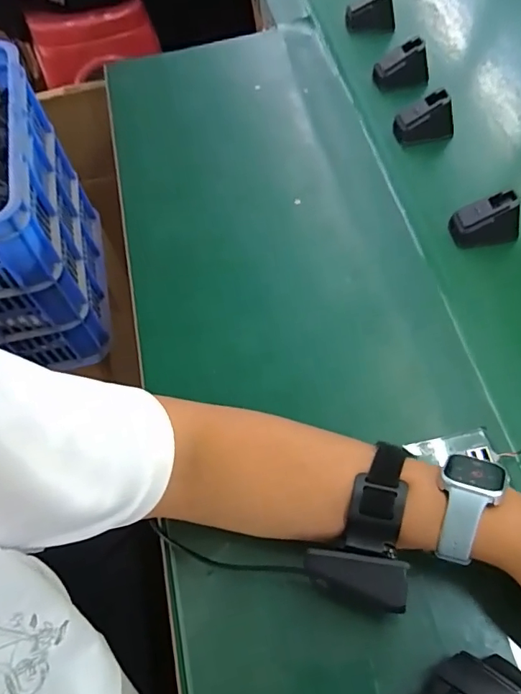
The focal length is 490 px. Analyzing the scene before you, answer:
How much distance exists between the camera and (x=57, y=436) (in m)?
0.259

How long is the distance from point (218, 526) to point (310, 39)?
67.4 centimetres

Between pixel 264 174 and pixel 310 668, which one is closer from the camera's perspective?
pixel 310 668

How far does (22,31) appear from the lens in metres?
1.614

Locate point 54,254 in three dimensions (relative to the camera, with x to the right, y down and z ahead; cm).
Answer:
(-28.9, -11.8, 80.1)

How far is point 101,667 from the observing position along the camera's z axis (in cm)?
34.0

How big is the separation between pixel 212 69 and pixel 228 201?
0.819 feet

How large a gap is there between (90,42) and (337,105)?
1061mm

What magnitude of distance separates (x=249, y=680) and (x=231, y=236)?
43.7 cm

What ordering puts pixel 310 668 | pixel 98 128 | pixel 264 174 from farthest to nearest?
pixel 98 128
pixel 264 174
pixel 310 668

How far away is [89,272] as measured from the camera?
3.121 ft

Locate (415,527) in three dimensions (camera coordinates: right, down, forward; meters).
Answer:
(0.102, 0.119, 0.294)

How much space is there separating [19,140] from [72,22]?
0.819 m

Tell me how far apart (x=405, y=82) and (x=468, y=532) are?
0.614 m

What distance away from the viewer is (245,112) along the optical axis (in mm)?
677

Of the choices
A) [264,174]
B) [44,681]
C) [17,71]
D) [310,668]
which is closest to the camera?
[44,681]

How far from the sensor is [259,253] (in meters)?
0.554

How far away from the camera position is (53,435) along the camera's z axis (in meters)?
0.258

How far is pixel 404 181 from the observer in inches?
24.77

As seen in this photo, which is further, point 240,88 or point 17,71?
point 17,71

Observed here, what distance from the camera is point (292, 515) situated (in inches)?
12.73

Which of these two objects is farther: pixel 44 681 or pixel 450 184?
pixel 450 184

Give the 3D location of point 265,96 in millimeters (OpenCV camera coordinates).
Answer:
(16, -303, 704)
